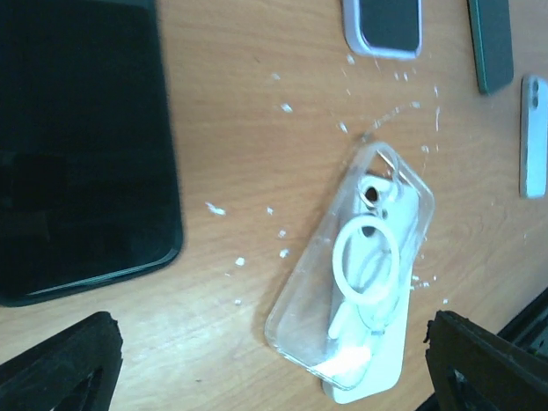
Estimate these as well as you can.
How far does the white slab near (367, 392) lie from the point of view of this shot? Roughly is fine. Answer: 24 centimetres.
How far does the camera sit from the spot at pixel (419, 334)? Roughly is fine. Answer: 29 centimetres.
Guess how far the spot at pixel (84, 104) is from the lens. Roughly is fine. Answer: 13 centimetres.
In this picture, how far from the camera is the spot at pixel (343, 367)? Roughly is fine. Answer: 22 centimetres.
Measure how far the white slab near (367, 392) and the spot at pixel (81, 106) are from each other. Roughly is fine. Answer: 24 centimetres.
What is the depth value of the spot at pixel (46, 42)? Roughly is fine. Answer: 12 centimetres.
